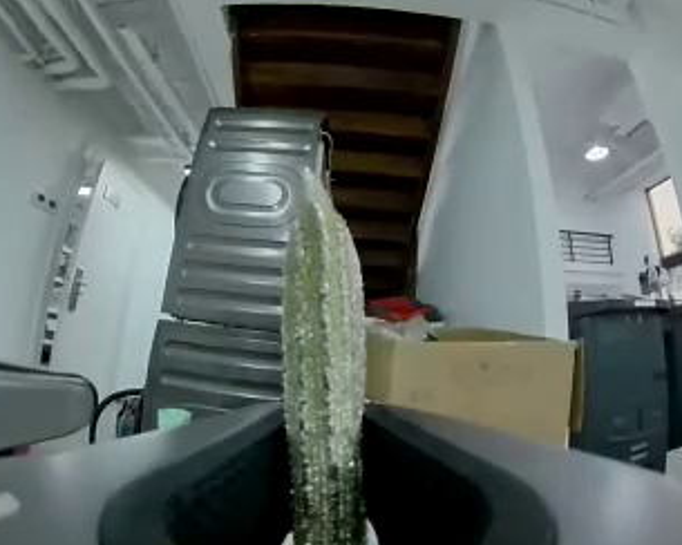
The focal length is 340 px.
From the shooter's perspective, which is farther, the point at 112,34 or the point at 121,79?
the point at 121,79

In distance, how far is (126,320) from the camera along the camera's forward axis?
2.908m

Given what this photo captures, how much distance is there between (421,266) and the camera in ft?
8.774

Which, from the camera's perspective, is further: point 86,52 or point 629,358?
point 86,52

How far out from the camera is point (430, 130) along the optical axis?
192.5cm

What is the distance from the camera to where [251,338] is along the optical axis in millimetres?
1042

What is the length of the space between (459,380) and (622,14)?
1942mm

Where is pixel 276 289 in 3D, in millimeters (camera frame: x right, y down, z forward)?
(-207, 55, 1074)

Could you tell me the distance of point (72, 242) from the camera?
6.906 ft

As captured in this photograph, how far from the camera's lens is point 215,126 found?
118.0 cm

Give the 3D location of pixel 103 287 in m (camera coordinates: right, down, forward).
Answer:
(-2.003, 0.158, 2.531)

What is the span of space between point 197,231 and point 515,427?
1.115m

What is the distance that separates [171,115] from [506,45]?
2233 mm

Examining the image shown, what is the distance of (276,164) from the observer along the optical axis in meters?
1.157

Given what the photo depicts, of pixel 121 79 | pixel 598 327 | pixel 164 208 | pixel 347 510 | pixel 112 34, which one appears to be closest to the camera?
pixel 347 510

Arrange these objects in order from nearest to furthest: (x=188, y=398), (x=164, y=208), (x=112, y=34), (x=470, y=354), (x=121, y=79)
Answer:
1. (x=470, y=354)
2. (x=188, y=398)
3. (x=112, y=34)
4. (x=121, y=79)
5. (x=164, y=208)

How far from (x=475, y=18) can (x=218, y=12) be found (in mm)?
1274

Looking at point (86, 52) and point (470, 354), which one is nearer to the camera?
point (470, 354)

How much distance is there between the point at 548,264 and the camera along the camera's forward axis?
1.068m

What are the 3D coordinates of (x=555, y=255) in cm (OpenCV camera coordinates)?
(75.5, -4.7, 107.6)

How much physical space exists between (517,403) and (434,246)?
166.1cm

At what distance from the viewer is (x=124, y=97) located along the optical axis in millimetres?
2078

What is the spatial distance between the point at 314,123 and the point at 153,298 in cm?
296.8
